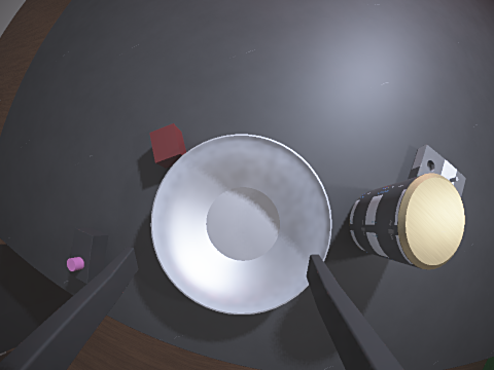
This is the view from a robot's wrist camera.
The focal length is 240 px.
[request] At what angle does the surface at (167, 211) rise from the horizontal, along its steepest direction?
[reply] 56°.
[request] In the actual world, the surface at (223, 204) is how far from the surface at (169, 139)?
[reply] 9.3 centimeters.
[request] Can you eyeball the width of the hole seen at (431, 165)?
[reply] 1.4 centimeters.
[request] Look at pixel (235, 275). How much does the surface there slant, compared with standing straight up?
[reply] 59°.
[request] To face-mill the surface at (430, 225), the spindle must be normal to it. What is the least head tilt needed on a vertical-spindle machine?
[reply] 0°.
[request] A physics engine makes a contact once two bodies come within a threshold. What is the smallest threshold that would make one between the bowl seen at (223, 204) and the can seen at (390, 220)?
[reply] 3.4 centimeters.
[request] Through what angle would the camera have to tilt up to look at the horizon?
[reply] 81°.
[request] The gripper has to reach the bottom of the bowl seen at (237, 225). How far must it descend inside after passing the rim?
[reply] 4.6 centimeters.
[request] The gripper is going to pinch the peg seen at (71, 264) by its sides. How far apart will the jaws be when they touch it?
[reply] 1.6 centimeters.
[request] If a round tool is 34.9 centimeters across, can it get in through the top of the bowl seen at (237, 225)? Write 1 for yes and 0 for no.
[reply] 0
